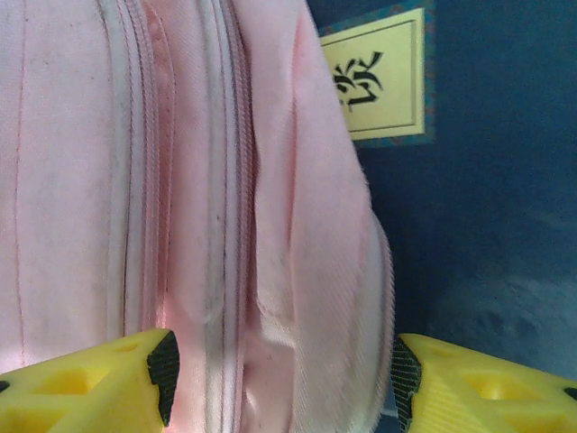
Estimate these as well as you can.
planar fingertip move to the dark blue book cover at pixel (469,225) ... 2 in to the right, 1 in up
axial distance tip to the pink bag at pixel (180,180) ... 1 in
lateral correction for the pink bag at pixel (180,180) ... Left
